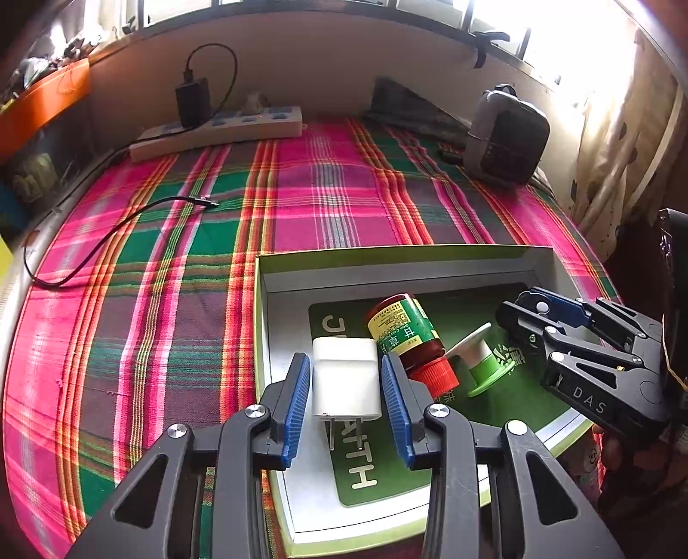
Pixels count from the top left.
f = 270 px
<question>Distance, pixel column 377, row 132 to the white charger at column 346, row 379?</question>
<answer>approximately 37.0 cm</answer>
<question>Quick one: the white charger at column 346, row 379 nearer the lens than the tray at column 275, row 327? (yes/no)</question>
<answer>yes</answer>
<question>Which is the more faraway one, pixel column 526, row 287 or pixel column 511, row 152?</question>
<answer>pixel column 511, row 152</answer>
